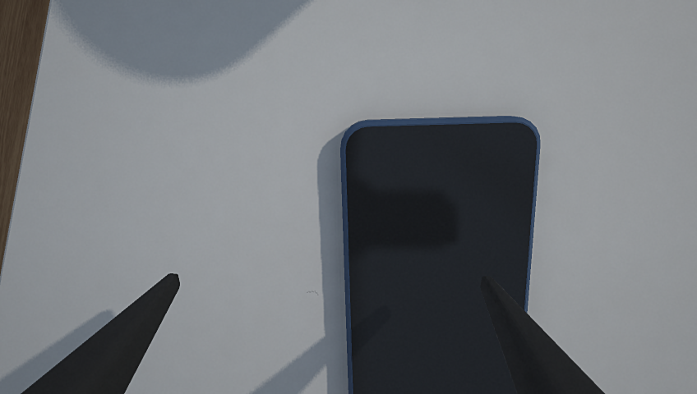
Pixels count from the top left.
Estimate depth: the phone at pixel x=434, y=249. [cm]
About 16.3 cm from the camera.

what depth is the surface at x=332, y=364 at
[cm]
18.5 cm or so.

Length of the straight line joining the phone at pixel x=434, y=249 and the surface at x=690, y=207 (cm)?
10.0 cm

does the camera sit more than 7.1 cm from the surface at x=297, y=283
Yes

